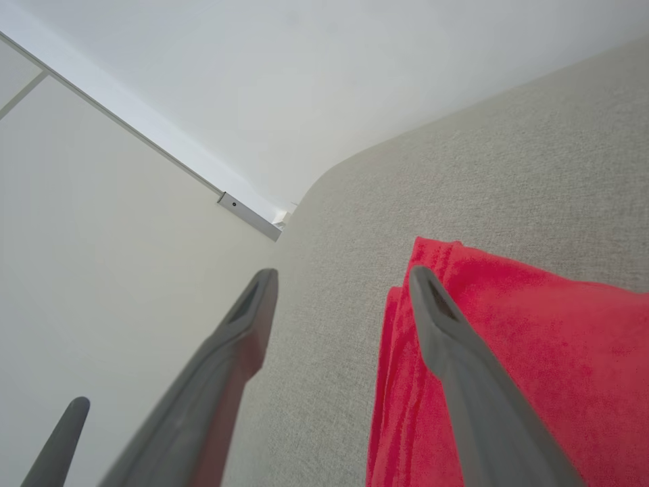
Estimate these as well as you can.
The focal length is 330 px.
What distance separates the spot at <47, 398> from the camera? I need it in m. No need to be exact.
0.75 m
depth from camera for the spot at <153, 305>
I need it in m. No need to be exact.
0.91 m
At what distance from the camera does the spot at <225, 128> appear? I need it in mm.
856 mm
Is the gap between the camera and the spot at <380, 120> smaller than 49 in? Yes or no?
yes
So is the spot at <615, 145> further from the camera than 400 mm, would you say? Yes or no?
no
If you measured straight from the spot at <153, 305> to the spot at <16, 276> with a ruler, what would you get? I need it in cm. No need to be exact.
29 cm
